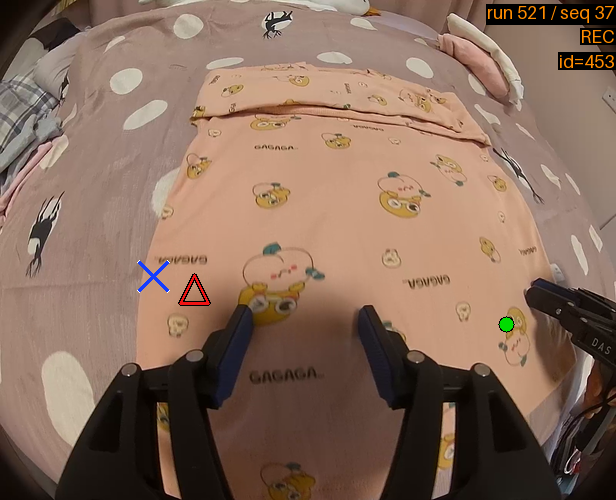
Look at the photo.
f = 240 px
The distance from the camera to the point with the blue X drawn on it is 118 mm.
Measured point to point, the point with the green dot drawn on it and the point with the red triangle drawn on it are 211 mm apart.
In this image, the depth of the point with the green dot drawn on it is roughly 122 mm.
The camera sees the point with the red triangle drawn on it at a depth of 118 mm.
